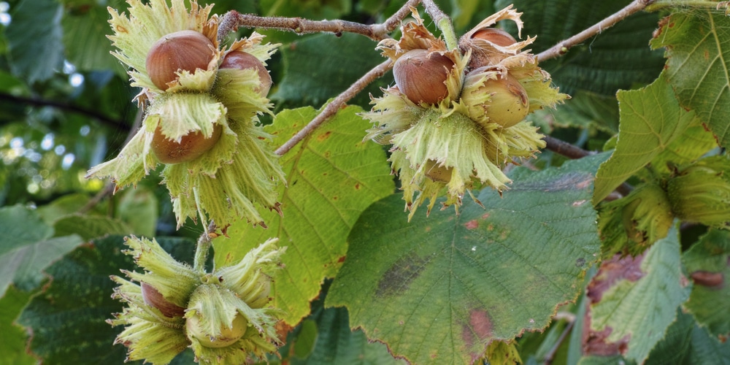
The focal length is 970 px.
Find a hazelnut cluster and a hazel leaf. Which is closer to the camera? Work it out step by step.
Hazelnut cluster: pixel (458, 109), depth ~ 23.7 cm
Hazel leaf: pixel (314, 204), depth ~ 31.2 cm
Depths: 23.7 < 31.2
Closer: hazelnut cluster
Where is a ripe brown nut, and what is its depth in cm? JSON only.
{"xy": [184, 146], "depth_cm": 23.3}
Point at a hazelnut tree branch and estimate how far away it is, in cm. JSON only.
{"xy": [336, 105], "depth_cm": 27.8}
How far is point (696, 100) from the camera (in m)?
0.298
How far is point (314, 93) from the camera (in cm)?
39.0
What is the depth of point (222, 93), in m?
0.237
